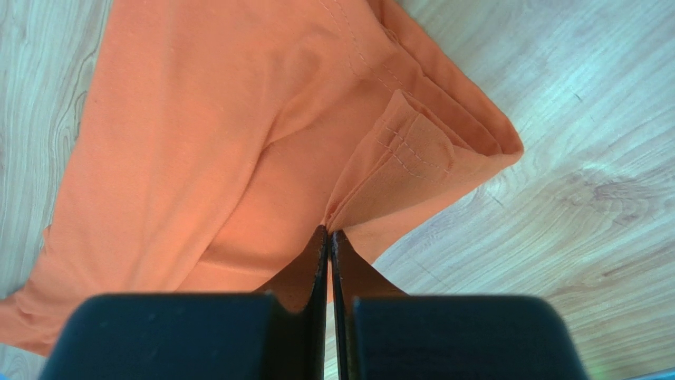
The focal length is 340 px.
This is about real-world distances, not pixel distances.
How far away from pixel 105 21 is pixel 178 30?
0.180 feet

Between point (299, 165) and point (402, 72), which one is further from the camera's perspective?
point (299, 165)

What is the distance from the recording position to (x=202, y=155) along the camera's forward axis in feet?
0.75

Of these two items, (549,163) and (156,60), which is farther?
(156,60)

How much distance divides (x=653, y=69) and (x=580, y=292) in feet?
0.38

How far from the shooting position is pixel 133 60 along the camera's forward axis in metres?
0.21

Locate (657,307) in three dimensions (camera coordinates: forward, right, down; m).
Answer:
(0.175, 0.168, 0.061)

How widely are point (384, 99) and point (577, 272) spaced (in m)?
0.14

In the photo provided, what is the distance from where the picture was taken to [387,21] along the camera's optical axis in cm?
15.3

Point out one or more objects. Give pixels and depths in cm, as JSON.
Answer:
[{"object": "orange t-shirt", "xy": [237, 143], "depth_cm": 21.3}]

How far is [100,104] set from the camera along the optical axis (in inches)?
9.01

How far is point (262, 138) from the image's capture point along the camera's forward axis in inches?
7.78

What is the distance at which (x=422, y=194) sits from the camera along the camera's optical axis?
150mm

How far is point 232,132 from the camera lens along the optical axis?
0.21 m

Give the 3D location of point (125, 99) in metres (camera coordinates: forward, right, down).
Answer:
(0.222, -0.137, -0.059)

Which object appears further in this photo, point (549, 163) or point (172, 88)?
point (172, 88)

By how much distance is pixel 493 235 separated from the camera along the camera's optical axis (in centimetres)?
18.6

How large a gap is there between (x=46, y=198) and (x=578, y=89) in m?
0.41
